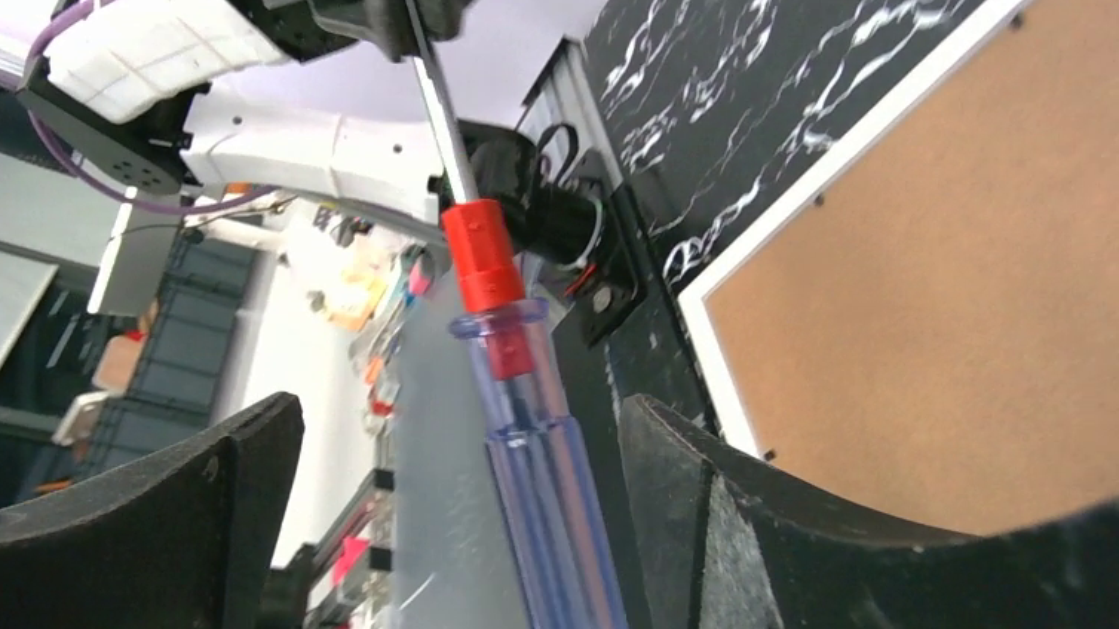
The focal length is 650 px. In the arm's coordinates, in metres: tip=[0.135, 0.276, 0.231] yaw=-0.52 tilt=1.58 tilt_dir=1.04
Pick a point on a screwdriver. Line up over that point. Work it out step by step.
Screwdriver: at (539, 465)
Where the gripper would land: (974, 559)
Error right in the image ≈ 0.008 m (measured parallel to the ground, though from here the point appears left of the landing spot)
Error up in the image ≈ -0.015 m (measured parallel to the ground, though from here the point appears above the landing spot)
Image right, in the arm's axes = (cos(yaw), sin(yaw)) = (cos(-0.52), sin(-0.52)) = (0.868, -0.497)
Image up, in the arm's axes = (-sin(yaw), cos(yaw)) = (0.497, 0.868)
Move = error right * image right + error up * image up = 0.008 * (0.868, -0.497) + (-0.015) * (0.497, 0.868) = (-0.001, -0.017) m
Goal = tip + move = (0.135, 0.276) + (-0.001, -0.017) = (0.134, 0.259) m
Length of the move = sqrt((-0.001)^2 + (-0.017)^2) = 0.017 m
Lined up before moving (within 0.02 m)? 0.017 < 0.02, so yes
